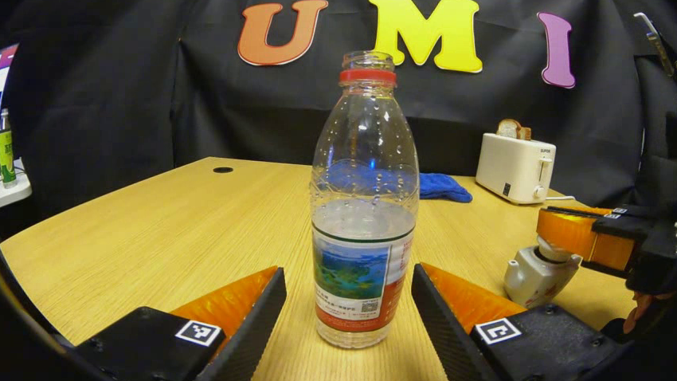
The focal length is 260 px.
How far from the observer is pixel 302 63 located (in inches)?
24.89

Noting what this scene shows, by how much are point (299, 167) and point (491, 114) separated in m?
0.552

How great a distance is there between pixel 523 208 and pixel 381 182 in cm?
47.5

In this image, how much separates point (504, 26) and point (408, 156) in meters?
0.763

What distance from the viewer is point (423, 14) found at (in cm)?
51.7

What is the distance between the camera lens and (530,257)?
16.3 centimetres

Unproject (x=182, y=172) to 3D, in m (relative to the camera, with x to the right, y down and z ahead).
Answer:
(-0.410, -0.043, 0.579)

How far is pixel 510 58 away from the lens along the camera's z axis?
497 millimetres

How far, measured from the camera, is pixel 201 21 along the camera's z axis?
608 millimetres

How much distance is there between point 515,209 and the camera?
0.417 meters

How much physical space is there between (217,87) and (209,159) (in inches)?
10.41

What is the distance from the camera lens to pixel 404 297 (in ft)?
0.688

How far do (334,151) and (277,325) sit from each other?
16.3 centimetres

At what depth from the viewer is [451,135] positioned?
2.011ft

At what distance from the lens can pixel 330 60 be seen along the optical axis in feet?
2.023

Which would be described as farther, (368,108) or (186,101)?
(186,101)

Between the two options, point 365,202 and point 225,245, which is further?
point 225,245

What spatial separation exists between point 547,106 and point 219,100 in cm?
101.6

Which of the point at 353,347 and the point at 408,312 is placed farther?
the point at 408,312

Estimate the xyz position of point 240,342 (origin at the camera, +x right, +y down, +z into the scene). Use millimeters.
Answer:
(-38, 67, 76)

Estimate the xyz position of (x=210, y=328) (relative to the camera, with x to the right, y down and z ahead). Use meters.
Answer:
(-0.049, 0.061, 0.075)

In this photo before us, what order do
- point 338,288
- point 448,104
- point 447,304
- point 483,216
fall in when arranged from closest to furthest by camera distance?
point 447,304, point 338,288, point 483,216, point 448,104

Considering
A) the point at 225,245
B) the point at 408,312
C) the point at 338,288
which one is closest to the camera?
the point at 338,288
